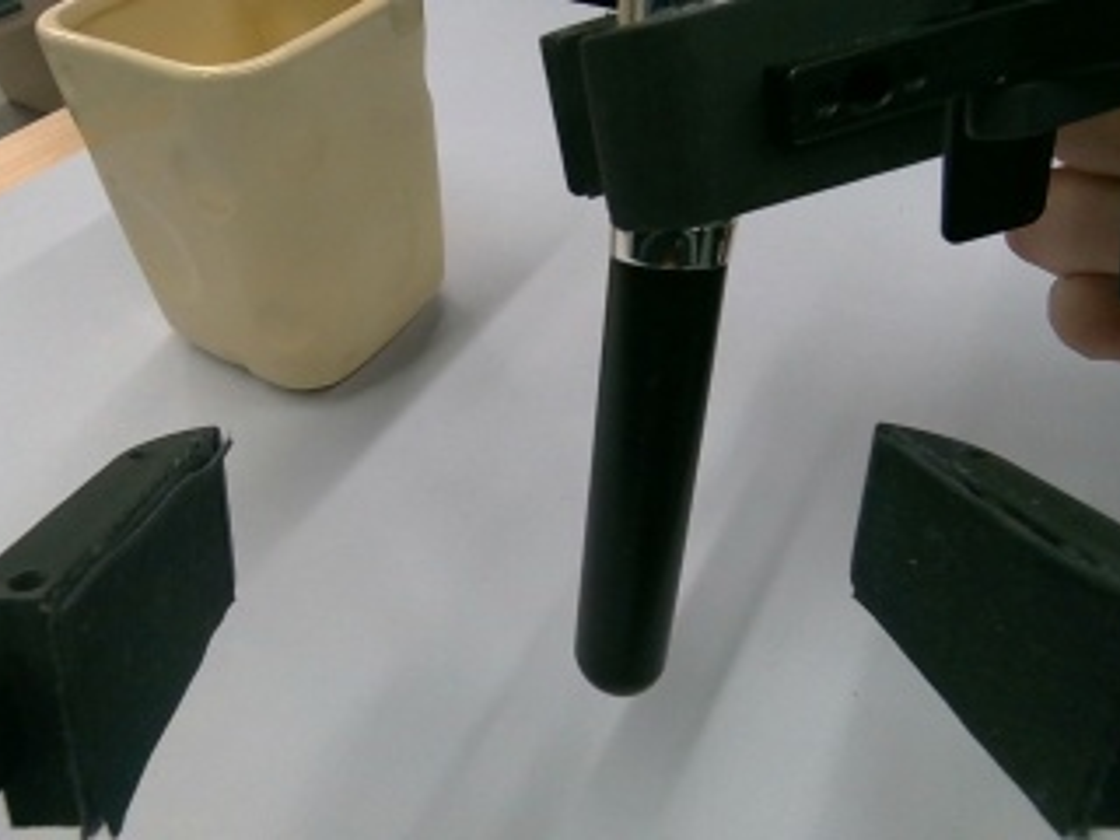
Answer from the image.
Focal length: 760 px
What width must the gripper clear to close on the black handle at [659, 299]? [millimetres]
15 mm.
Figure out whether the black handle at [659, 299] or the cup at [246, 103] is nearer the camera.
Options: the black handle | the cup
the black handle
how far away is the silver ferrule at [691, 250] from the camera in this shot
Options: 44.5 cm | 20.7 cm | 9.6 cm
9.6 cm
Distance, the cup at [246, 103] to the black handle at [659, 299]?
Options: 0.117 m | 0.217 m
0.117 m
